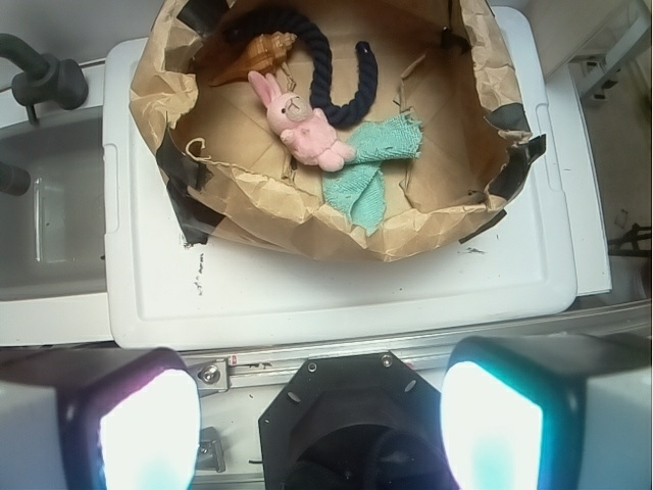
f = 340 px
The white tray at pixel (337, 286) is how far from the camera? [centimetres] About 28.8 centimetres.
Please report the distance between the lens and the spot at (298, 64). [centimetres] The camera is 30.4 centimetres from the spot at (298, 64).
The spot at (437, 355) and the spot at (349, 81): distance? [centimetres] I get 25.6 centimetres.
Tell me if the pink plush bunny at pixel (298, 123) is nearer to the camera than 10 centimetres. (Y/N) N
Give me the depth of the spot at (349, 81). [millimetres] About 304 millimetres.
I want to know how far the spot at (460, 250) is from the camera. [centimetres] Its depth is about 28.8 centimetres.
